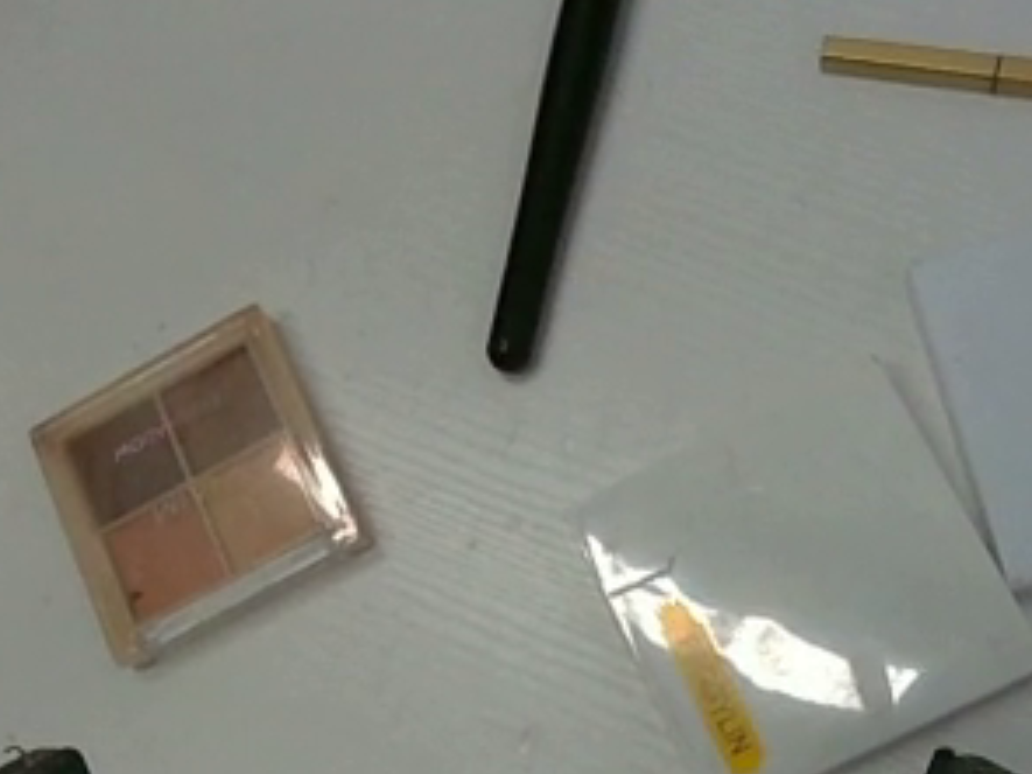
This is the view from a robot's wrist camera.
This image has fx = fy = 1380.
(1) To centre the square palette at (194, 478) in view, should the wrist camera pan left or right?
Solution: Left.
(2) Moving sideways at a steady speed, the square palette would exit the picture quickest by heading which way, right or left?
Solution: Left.
